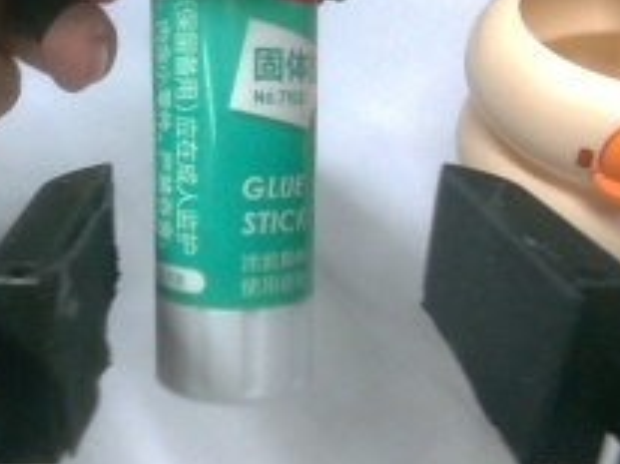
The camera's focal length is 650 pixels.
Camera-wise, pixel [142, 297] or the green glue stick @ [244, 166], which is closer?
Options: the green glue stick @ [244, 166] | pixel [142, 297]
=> the green glue stick @ [244, 166]
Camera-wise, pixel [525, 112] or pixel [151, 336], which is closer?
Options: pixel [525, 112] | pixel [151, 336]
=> pixel [525, 112]
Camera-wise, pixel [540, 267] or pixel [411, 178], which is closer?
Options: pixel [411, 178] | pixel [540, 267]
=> pixel [540, 267]
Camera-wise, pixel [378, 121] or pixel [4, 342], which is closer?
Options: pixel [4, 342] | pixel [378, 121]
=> pixel [4, 342]
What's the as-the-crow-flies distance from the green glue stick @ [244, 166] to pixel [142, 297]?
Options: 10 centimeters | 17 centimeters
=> 17 centimeters
